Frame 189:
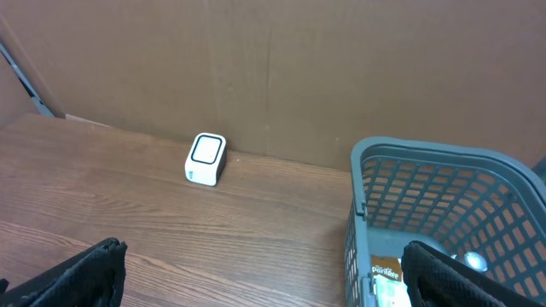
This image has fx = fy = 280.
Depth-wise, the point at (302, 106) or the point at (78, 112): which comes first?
The closer one is the point at (302, 106).
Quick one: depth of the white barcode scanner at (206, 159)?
Close to 29.3 in.
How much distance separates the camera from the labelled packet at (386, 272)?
Maybe 21.4 in.
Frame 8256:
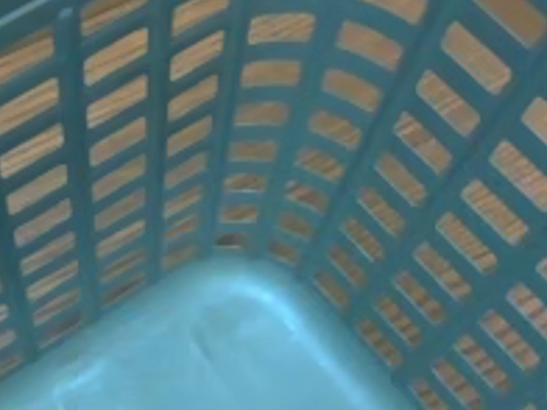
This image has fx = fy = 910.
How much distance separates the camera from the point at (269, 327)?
18.0 in.
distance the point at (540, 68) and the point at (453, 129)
About 1.8 in.
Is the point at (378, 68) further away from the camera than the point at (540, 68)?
yes
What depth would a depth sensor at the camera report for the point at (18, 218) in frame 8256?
Roughly 12.5 in from the viewpoint.
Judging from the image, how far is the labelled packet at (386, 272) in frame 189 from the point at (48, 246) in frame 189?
Straight line: 29.5 in.
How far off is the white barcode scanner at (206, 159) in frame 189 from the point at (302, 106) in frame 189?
Straight line: 11.5 in.
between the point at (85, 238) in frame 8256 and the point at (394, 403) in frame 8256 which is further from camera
The point at (394, 403) in frame 8256 is more distant.
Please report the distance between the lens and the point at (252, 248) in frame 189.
Maybe 25.2 in.
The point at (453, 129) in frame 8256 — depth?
It's 13.3 in away.
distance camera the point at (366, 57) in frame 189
22.8 in or so.
